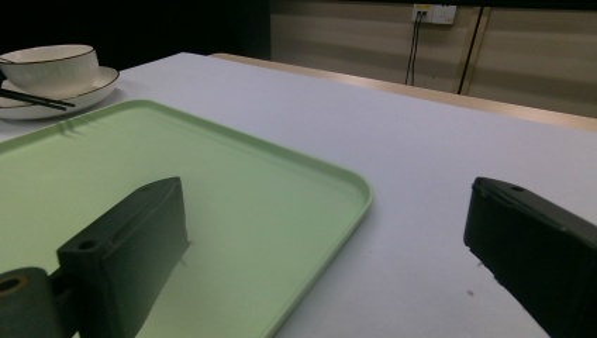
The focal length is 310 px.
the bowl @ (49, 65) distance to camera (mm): 395
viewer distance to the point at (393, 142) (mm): 337
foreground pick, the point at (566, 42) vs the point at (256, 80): point at (256, 80)
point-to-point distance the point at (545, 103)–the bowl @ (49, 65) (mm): 1693
